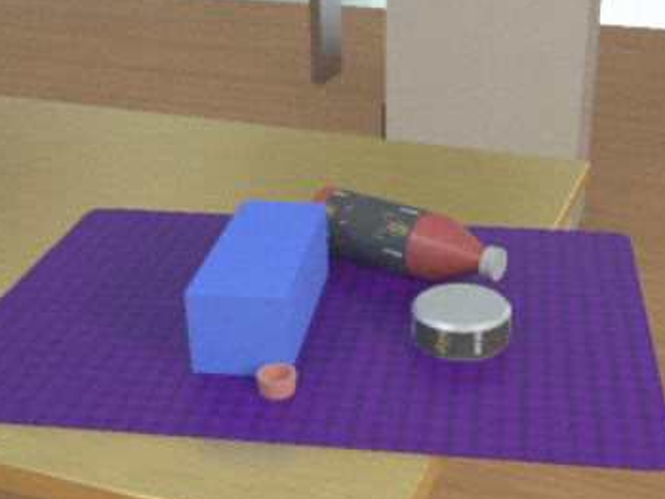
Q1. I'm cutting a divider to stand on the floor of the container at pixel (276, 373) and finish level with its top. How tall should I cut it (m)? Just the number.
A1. 0.012

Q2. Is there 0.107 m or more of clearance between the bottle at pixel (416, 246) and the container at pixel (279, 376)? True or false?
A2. True

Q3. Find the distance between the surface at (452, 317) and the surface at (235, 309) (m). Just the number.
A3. 0.180

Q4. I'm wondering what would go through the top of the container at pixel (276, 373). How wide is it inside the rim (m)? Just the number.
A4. 0.025

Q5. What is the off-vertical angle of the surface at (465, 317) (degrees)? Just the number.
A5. 88

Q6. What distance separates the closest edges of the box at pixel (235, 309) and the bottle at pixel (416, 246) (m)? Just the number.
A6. 0.018

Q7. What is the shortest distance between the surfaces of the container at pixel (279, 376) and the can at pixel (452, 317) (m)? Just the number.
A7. 0.114

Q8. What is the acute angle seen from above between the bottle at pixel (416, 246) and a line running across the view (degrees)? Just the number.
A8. 37

